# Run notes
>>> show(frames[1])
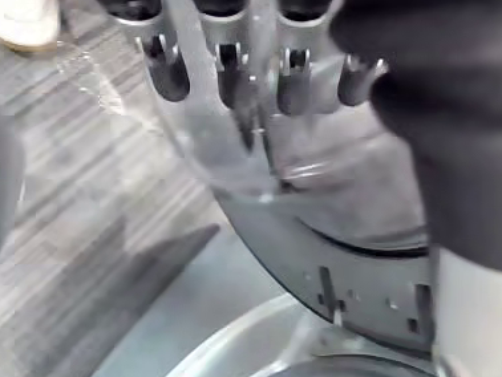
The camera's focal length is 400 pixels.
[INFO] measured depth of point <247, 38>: 0.138 metres
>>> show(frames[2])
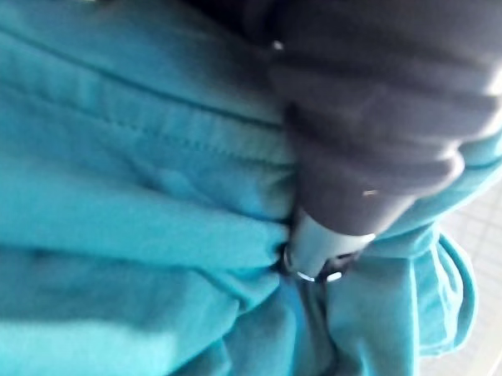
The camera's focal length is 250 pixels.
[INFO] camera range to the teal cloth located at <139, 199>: 0.073 metres
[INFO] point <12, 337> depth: 0.060 metres
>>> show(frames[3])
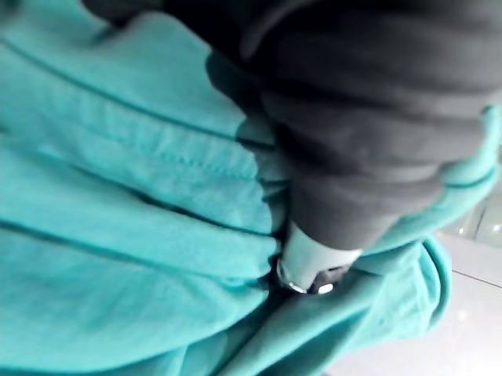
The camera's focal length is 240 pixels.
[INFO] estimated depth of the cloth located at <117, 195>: 0.070 metres
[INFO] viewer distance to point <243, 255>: 0.078 metres
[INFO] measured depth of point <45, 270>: 0.064 metres
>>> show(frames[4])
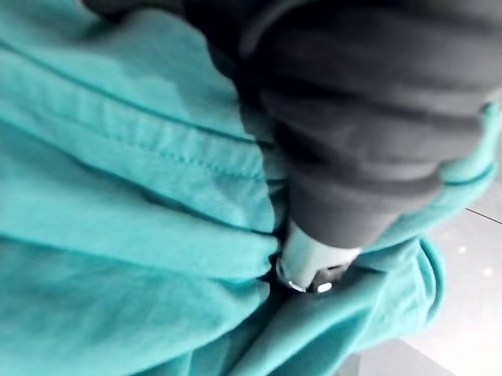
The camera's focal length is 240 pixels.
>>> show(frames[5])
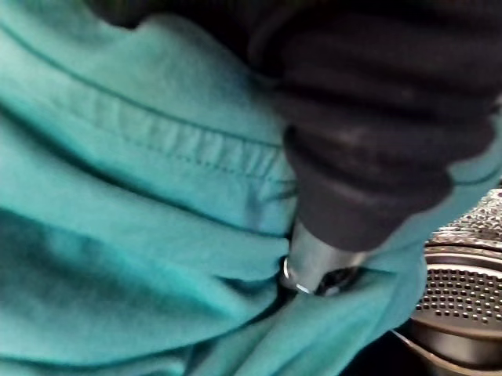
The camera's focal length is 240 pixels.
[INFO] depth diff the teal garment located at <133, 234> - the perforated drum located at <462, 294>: -0.428 metres
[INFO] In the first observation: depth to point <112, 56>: 0.610 metres
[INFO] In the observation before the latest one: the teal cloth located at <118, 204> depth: 0.084 metres
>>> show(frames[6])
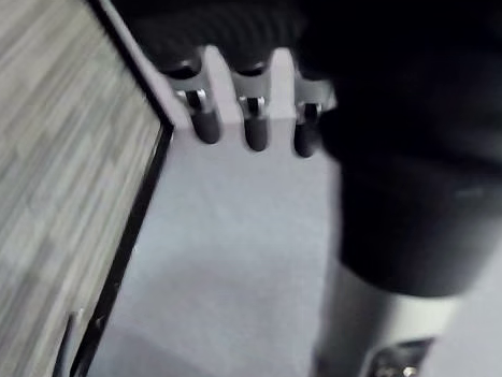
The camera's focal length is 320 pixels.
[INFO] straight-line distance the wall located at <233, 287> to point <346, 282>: 0.742 metres
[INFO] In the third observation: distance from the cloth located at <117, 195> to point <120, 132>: 0.018 metres
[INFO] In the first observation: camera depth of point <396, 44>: 0.058 metres
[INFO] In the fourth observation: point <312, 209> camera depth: 0.084 metres
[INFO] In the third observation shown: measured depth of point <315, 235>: 0.076 metres
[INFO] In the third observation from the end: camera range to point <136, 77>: 0.075 metres
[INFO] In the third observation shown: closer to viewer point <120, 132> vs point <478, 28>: point <478, 28>
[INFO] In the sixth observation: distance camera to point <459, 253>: 0.065 metres
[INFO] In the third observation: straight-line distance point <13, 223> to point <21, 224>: 0.002 metres
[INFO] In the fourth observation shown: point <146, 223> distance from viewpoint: 0.084 metres
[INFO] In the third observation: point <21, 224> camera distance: 0.063 metres
